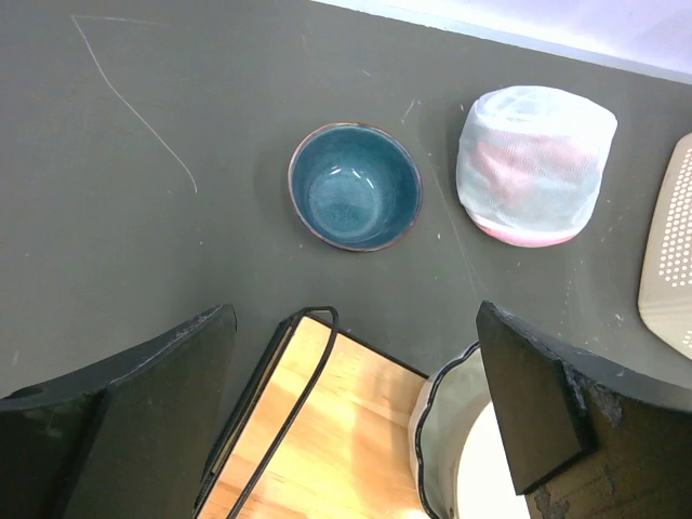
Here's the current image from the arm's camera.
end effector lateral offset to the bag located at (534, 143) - 188 millimetres right
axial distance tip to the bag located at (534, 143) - 297 millimetres
